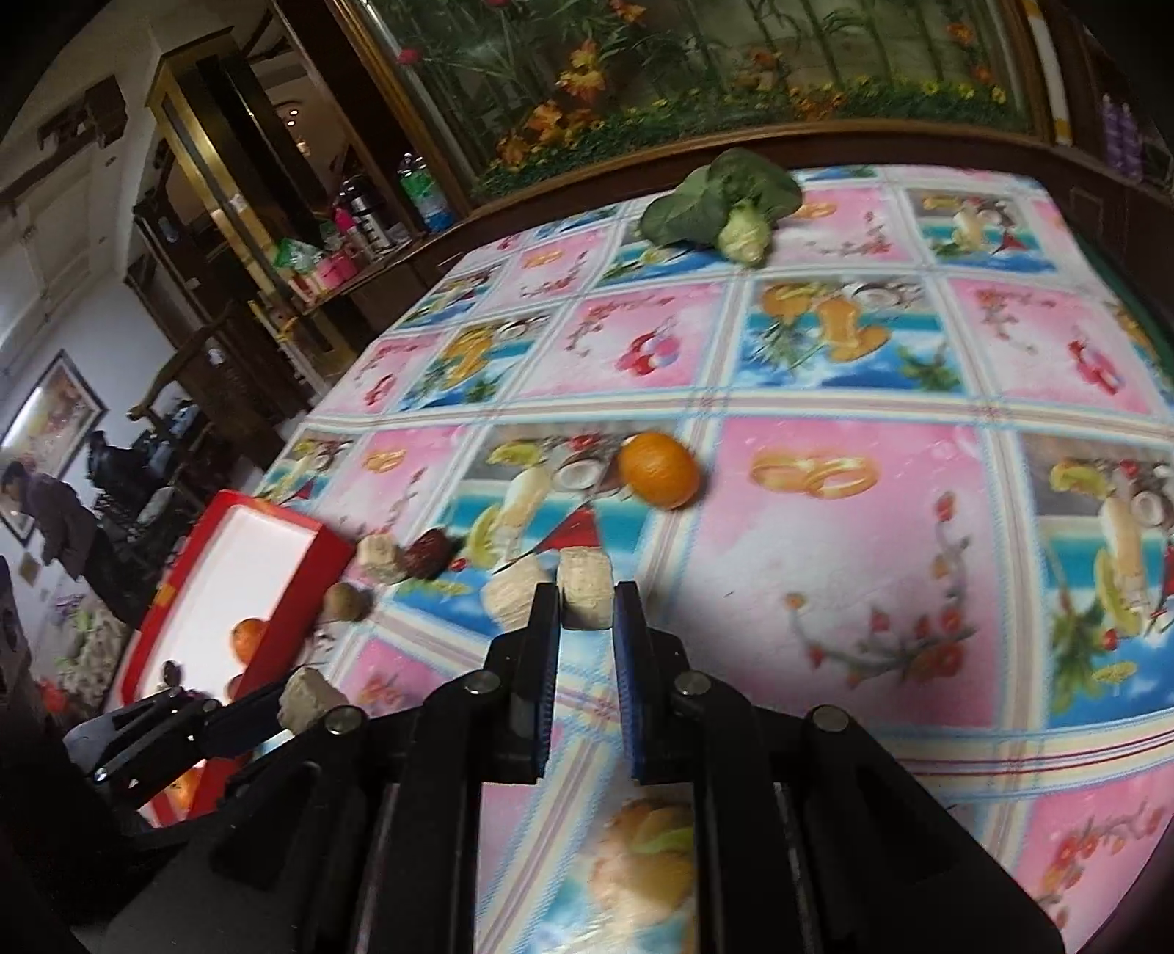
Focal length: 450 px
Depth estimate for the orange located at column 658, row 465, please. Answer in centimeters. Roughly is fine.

~17 cm.

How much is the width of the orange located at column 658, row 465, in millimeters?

~32 mm.

